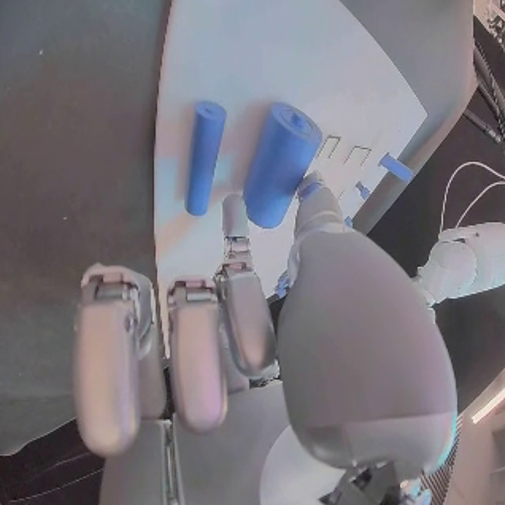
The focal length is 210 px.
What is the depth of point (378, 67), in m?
0.136
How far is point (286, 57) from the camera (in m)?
0.092
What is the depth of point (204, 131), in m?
0.083
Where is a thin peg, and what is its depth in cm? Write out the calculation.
Location: (205, 156)
Endpoints: (197, 215), (212, 102)
Apparent span = √((212 - 197)² + (215 - 102)²) = 114 px
True span ≈ 5.0 cm
Depth = focal length · true span / apparent span = 210 · 5.0 / 114 = 9.2 cm
